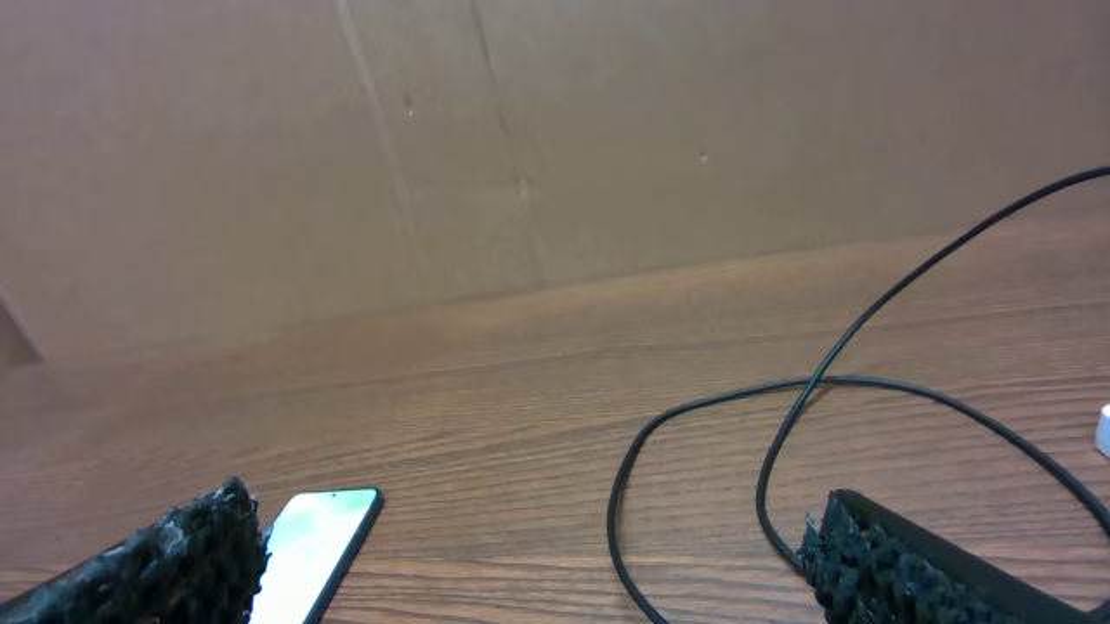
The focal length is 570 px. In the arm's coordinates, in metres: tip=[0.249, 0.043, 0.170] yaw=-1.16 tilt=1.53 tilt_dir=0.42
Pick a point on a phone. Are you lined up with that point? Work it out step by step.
Phone: at (321, 531)
Going straight down, the gripper lands: below the picture
Gap right in the picture ≈ -0.197 m
Gap up in the picture ≈ 0.192 m
Picture right, in the arm's axes = (cos(yaw), sin(yaw)) = (cos(-1.16), sin(-1.16)) = (0.399, -0.917)
Picture up, in the arm's axes = (-sin(yaw), cos(yaw)) = (0.917, 0.399)
Move = gap right × picture right + gap up × picture up = -0.197 × (0.399, -0.917) + 0.192 × (0.917, 0.399) = (0.097, 0.257) m
Goal = tip + move = (0.249, 0.043) + (0.097, 0.257) = (0.346, 0.300) m
Length of the move = √(0.097² + 0.257²) = 0.275 m
Lined up (within 0.02 m)? 0.275 ≥ 0.02, so no
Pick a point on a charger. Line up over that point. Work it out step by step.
Charger: at (679, 409)
Going straight down, the gripper lands: below the picture
Gap right in the picture ≈ 0.049 m
Gap up in the picture ≈ 0.257 m
Picture right, in the arm's axes = (cos(yaw), sin(yaw)) = (cos(-1.16), sin(-1.16)) = (0.399, -0.917)
Picture up, in the arm's axes = (-sin(yaw), cos(yaw)) = (0.917, 0.399)
Move = gap right × picture right + gap up × picture up = 0.049 × (0.399, -0.917) + 0.257 × (0.917, 0.399) = (0.255, 0.058) m
Goal = tip + move = (0.249, 0.043) + (0.255, 0.058) = (0.504, 0.101) m
Length of the move = √(0.255² + 0.058²) = 0.262 m
Lined up before moving (within 0.02 m)? 0.262 ≥ 0.02, so no
